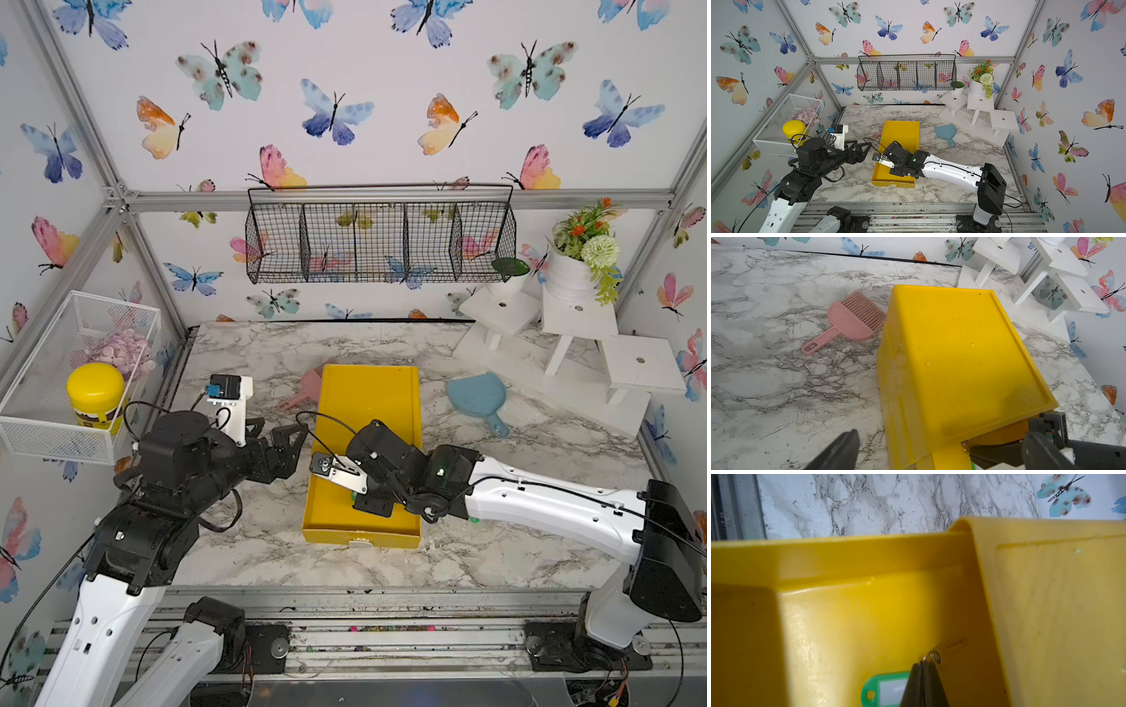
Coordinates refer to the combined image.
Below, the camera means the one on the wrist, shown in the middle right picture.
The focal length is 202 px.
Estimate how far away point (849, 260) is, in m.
0.587
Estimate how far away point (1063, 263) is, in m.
0.564
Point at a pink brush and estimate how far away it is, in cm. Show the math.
Position in the image: (852, 323)
Edges: (802, 346), (877, 307)
Span in pixels = √((877 − 802)² + (346 − 307)²) = 85 px
Actual span ≈ 18.4 cm
Depth = focal length × actual span ÷ span in pixels = 202 × 18.4 ÷ 85 = 43.7 cm
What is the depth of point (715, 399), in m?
0.311
